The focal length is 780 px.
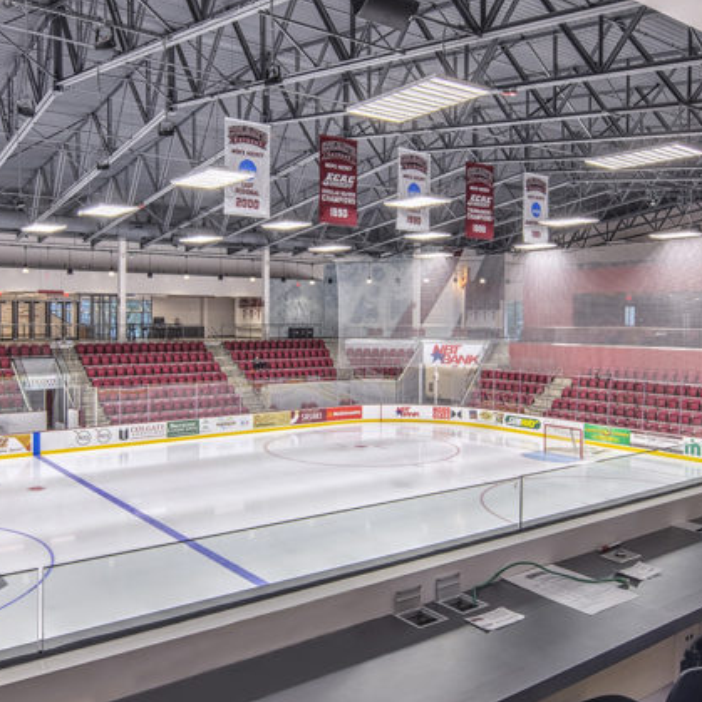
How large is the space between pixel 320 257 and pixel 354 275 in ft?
15.0

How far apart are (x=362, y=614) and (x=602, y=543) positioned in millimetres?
1606

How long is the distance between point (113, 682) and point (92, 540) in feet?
26.3

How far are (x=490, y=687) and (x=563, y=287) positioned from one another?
2636 cm

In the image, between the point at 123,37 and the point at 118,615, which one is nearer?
the point at 118,615

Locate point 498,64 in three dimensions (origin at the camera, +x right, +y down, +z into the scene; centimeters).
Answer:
(284, -552, 1555)

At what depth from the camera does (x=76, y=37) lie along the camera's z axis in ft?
41.3

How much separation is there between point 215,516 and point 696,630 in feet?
27.2

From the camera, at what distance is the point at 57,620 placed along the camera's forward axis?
2255 mm

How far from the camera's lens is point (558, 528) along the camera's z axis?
3675mm

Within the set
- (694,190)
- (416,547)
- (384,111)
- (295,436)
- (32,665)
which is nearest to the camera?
(32,665)

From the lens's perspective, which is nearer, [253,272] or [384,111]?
[384,111]

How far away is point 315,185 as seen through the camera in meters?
26.3

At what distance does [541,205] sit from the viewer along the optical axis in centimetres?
1720

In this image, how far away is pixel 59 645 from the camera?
2172 mm

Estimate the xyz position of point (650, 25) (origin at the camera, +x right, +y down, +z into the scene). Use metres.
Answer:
(4.72, -5.10, 12.83)

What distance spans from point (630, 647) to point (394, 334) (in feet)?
71.3

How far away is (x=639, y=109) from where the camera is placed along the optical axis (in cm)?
1413

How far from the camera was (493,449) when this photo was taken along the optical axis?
57.1 feet

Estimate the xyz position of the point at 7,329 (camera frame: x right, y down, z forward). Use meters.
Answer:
(-12.97, -0.82, 28.86)

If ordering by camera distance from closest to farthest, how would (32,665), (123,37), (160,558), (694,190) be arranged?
(32,665) → (160,558) → (123,37) → (694,190)

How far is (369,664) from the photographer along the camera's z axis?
8.02 feet

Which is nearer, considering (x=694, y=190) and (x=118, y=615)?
(x=118, y=615)
